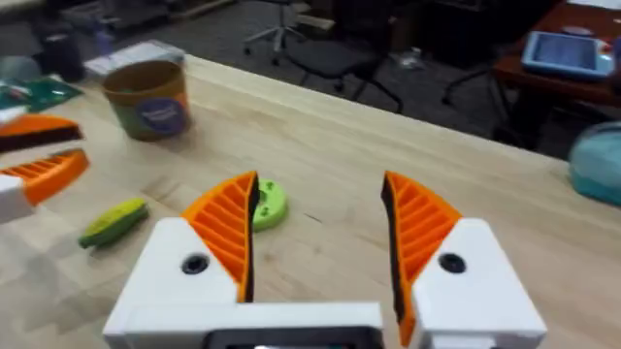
The 3D distance between the surface at (x=349, y=283) and the surface at (x=339, y=290) comes to 0.5 in.
The distance between the lens and the surface at (x=352, y=279) is 13.4 in.
Seen from the camera, the surface at (x=339, y=290) lies at a depth of 13.1 in.
